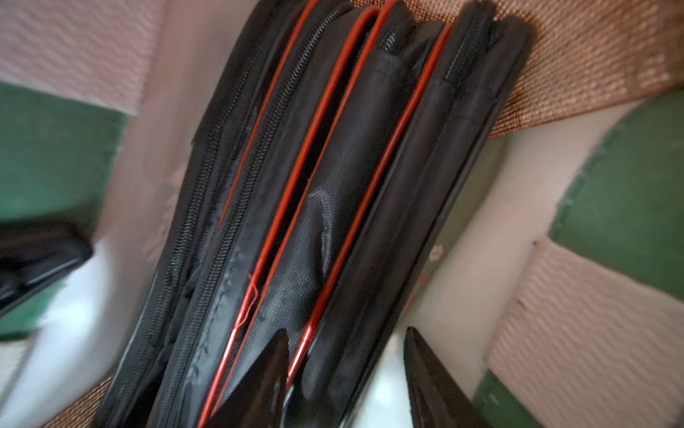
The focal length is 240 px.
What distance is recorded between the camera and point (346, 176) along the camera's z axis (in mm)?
98

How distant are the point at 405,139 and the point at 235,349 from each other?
0.397 feet

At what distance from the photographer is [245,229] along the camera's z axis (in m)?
0.113

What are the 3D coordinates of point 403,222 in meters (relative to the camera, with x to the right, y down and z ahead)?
(0.025, 0.005, 0.098)

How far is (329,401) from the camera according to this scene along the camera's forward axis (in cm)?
10.1

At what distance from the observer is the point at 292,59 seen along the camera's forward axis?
0.108 m

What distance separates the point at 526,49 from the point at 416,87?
0.039m

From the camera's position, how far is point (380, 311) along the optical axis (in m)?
0.097

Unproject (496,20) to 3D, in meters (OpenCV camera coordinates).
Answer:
(0.060, -0.069, 0.094)

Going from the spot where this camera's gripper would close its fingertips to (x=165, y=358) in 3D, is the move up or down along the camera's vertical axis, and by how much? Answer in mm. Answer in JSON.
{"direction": "down", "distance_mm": 30}

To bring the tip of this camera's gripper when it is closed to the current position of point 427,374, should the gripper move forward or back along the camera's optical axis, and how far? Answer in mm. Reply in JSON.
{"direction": "back", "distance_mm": 23}

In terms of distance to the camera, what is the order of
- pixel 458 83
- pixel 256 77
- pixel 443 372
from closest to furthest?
1. pixel 443 372
2. pixel 458 83
3. pixel 256 77

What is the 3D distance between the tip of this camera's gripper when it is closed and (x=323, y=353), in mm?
11

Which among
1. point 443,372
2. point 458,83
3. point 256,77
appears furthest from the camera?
point 256,77

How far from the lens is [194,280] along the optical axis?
0.131 m

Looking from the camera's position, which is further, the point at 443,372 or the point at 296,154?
the point at 296,154

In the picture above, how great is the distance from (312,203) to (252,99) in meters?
0.059

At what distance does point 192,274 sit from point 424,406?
4.90 inches

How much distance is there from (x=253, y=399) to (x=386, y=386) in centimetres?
6.2

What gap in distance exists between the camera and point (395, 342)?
0.103 metres

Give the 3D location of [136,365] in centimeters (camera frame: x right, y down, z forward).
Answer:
(-11.6, 8.2, 13.5)

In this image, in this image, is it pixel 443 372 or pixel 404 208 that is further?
pixel 404 208

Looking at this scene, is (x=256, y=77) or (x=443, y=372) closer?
(x=443, y=372)

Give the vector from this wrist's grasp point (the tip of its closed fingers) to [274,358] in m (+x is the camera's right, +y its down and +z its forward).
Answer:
(-0.023, -0.005, -0.017)

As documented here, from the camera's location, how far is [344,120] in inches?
3.88

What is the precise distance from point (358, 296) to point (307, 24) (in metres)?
0.113

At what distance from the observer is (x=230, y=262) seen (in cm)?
11.5
